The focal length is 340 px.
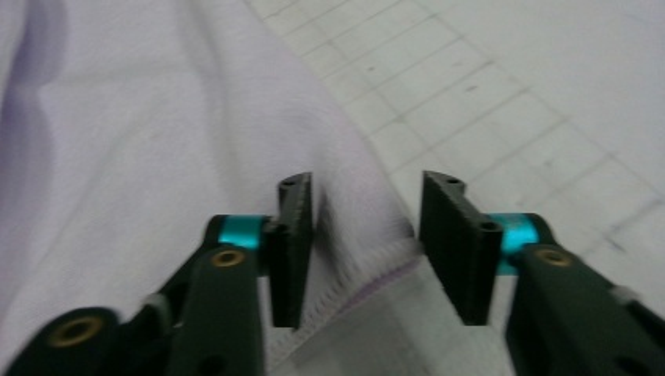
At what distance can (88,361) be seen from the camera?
0.158 feet

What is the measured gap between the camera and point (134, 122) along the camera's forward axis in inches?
6.46

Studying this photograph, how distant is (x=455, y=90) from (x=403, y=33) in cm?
4.1

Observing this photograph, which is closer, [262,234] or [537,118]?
[262,234]

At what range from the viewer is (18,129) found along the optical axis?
0.175 metres

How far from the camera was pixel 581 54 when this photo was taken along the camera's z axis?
0.455 feet

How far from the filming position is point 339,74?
15.5 cm

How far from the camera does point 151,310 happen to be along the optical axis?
0.061 m

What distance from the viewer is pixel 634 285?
10.0 centimetres

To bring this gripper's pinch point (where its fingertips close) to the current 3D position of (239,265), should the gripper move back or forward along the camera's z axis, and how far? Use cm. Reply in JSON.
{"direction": "back", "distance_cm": 4.6}

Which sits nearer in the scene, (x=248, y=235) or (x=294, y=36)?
(x=248, y=235)

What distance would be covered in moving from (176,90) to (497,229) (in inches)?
6.31

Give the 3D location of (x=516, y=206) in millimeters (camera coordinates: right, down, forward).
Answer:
(63, 6, 116)

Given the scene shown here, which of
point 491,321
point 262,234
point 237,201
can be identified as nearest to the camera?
point 262,234

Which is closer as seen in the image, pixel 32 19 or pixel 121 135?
pixel 121 135

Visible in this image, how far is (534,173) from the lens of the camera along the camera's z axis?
0.120m

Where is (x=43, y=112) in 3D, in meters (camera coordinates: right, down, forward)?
(-0.152, -0.040, 0.178)

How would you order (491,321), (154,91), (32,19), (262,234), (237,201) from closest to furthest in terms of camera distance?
(262,234) < (491,321) < (237,201) < (154,91) < (32,19)

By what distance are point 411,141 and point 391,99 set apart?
0.023 m

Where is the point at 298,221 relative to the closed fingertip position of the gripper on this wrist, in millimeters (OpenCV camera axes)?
(-17, 1, -33)

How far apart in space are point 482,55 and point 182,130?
0.452 feet

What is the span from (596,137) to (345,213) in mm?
98

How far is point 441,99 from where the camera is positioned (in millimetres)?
141

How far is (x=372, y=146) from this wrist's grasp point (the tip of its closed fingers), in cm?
3.1

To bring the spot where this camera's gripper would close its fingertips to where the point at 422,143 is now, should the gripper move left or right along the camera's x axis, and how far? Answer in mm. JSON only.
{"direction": "right", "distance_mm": 26}

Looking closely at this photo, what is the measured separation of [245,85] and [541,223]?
12.5cm

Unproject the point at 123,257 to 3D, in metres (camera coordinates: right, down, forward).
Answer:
(-0.075, 0.025, 0.121)
